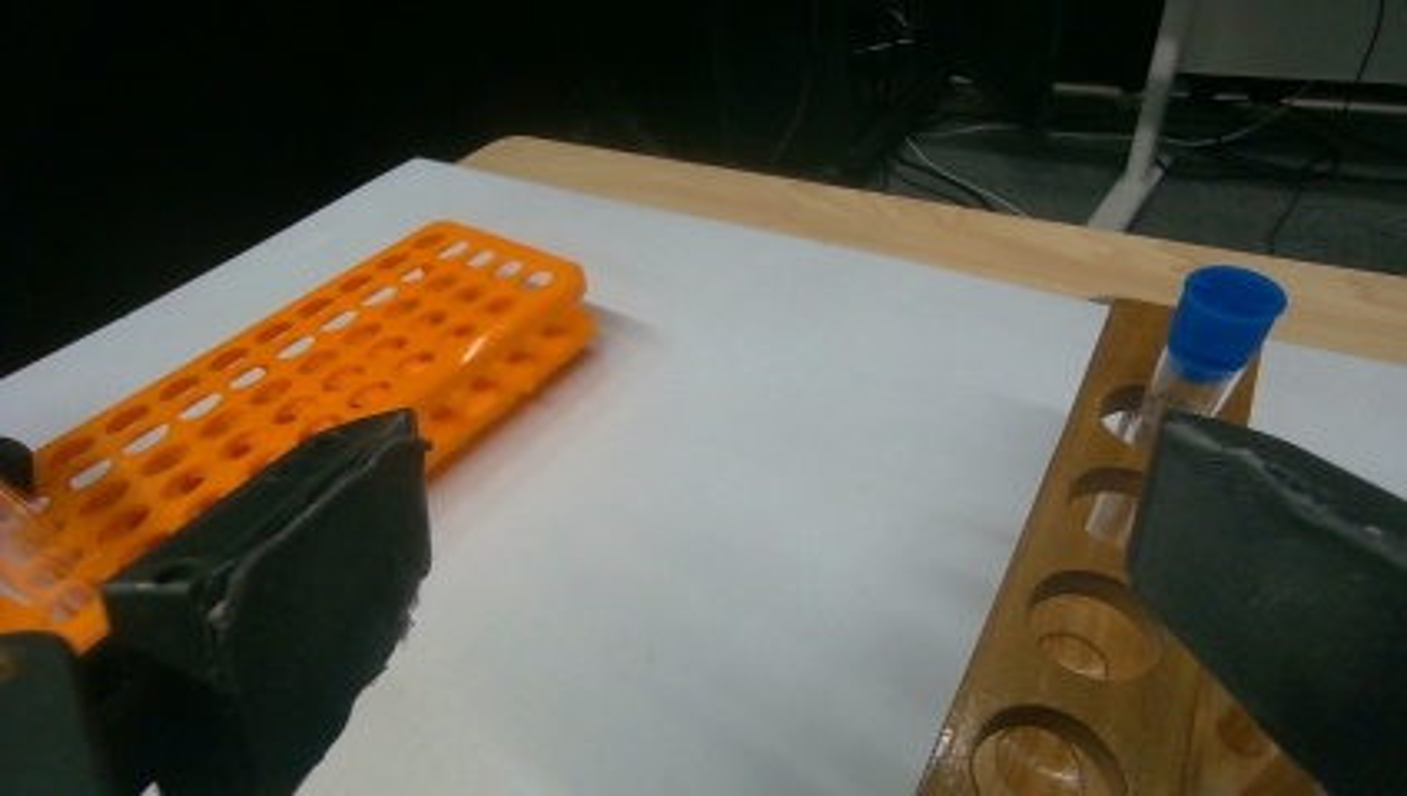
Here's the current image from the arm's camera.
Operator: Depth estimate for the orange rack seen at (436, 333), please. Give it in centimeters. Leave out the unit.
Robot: 31.5
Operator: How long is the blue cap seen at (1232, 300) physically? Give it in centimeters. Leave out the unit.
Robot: 2.1
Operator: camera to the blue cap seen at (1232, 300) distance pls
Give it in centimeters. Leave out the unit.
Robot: 13.2
